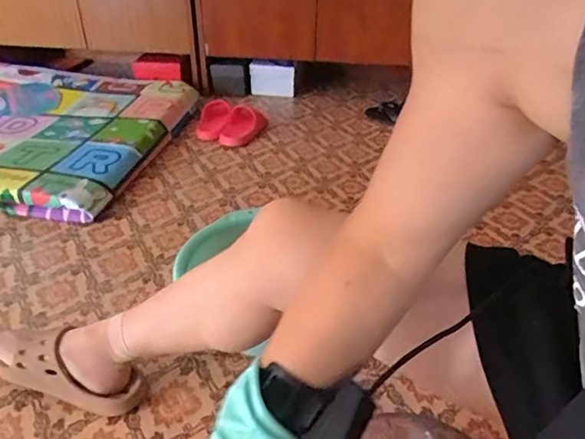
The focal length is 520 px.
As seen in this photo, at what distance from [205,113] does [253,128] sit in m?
0.17

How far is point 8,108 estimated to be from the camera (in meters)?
1.52

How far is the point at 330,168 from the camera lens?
1410 millimetres

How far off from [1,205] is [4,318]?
0.35 meters

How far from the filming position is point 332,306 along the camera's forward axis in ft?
1.32

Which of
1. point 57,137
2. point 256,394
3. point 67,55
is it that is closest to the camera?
point 256,394

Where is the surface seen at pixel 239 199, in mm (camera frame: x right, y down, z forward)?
(-129, -48, 1257)

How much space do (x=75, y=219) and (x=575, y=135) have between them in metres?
1.09

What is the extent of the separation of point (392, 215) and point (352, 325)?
0.319ft

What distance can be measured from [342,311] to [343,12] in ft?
4.87

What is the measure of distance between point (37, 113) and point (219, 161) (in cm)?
56.1

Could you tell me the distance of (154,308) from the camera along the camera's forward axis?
712mm

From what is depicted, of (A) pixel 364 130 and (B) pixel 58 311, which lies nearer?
(B) pixel 58 311

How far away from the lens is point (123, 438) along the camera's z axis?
72.8 cm

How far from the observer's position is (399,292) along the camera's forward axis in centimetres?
40.1

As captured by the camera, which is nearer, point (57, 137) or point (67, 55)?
point (57, 137)

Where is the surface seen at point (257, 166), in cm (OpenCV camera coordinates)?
(-9.4, -14.3, 141.0)

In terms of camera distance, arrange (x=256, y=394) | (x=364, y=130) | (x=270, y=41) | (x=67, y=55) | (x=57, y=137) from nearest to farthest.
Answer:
1. (x=256, y=394)
2. (x=57, y=137)
3. (x=364, y=130)
4. (x=270, y=41)
5. (x=67, y=55)

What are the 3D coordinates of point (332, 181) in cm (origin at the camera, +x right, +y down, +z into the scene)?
(10.5, -10.0, 135.7)

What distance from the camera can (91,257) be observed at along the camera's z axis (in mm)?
1067

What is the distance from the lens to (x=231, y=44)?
174.8 centimetres

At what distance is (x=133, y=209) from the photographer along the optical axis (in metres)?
1.21

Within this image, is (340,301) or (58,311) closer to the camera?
(340,301)
